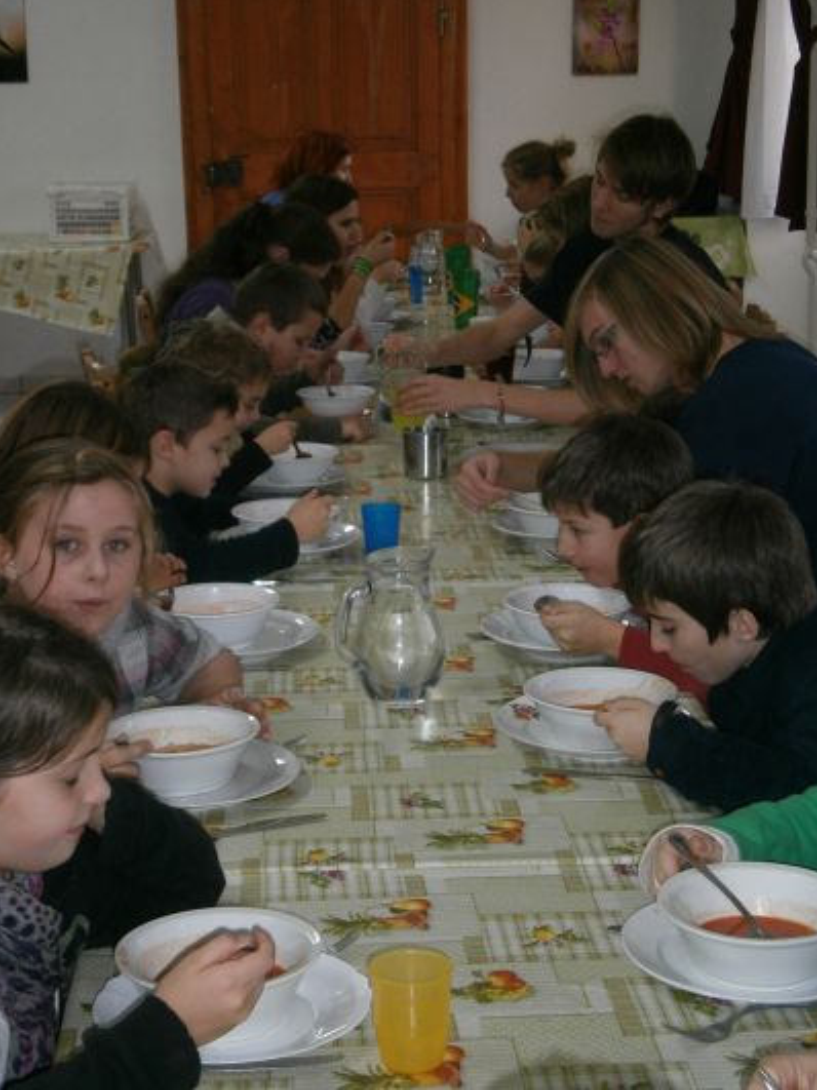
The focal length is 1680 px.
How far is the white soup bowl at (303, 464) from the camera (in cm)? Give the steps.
Opposite edges: (272, 463), (336, 466)
Actual size ~ 13.0 cm
Size in the image = sqrt((336 - 272)**2 + (466 - 463)**2) = 64 px
Depth = focal length * actual size / size in the image = 1680 * 13.0 / 64 = 341.2 cm
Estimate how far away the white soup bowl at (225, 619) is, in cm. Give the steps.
Opposite edges: (171, 603), (278, 602)
Actual size ~ 15.3 cm
Size in the image = sqrt((278 - 171)**2 + (603 - 602)**2) = 107 px
Depth = focal length * actual size / size in the image = 1680 * 15.3 / 107 = 240.2 cm
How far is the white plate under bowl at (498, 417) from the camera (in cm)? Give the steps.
Opposite edges: (457, 417), (535, 419)
Actual size ~ 18.8 cm
Size in the image = sqrt((535 - 457)**2 + (419 - 417)**2) = 78 px
Depth = focal length * actual size / size in the image = 1680 * 18.8 / 78 = 404.9 cm
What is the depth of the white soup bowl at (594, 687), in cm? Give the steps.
Opposite edges: (523, 697), (677, 697)
Actual size ~ 18.5 cm
Size in the image = 677 - 523 = 154 px
Depth = focal length * actual size / size in the image = 1680 * 18.5 / 154 = 201.8 cm
